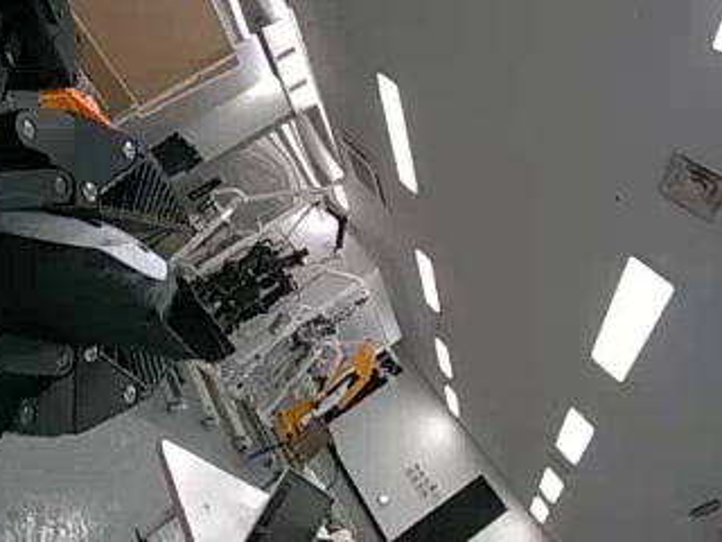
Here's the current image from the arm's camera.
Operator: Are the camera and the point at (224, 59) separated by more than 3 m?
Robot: Yes
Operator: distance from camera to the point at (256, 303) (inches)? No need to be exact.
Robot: 133 in
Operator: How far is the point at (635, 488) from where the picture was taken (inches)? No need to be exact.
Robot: 171 in
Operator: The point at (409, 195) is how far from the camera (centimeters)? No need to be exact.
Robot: 507 cm
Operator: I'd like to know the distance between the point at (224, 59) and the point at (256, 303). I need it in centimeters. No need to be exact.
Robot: 190 cm
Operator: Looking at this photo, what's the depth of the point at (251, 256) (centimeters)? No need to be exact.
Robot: 324 cm
